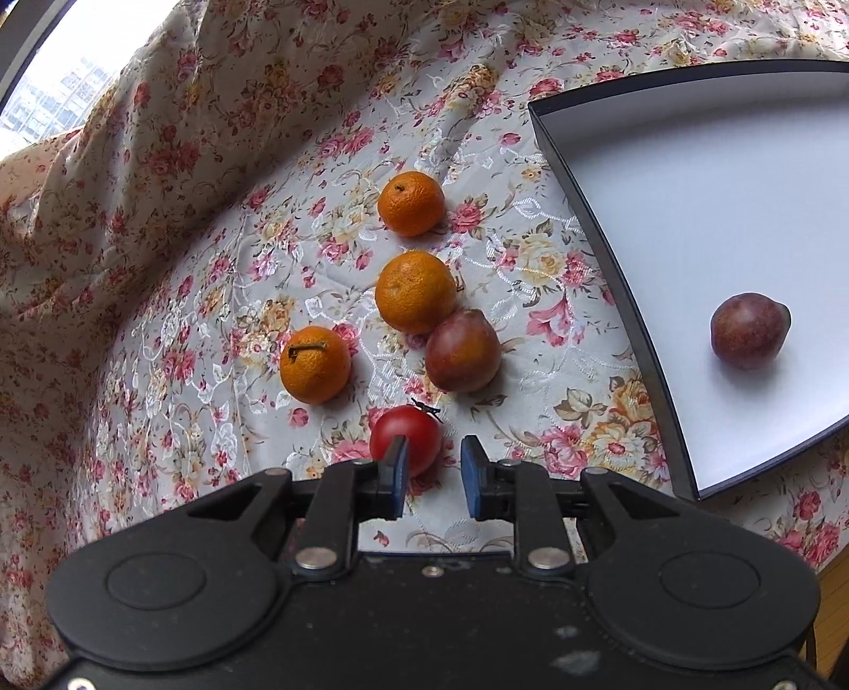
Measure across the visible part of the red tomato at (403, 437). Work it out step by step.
Physical size ≈ 3.3 cm
Endpoints: (375, 423), (437, 454)
Size in pixels = sqrt((437 - 375)^2 + (454 - 423)^2) = 69 px
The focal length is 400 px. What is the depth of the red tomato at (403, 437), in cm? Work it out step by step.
Depth = focal length * physical size / size in pixels = 400 * 3.3 / 69 = 19.1 cm
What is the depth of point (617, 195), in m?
0.197
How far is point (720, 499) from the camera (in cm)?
13.8
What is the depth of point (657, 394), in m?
0.140
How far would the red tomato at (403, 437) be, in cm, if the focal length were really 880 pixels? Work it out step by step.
Depth = focal length * physical size / size in pixels = 880 * 3.3 / 69 = 42.1 cm
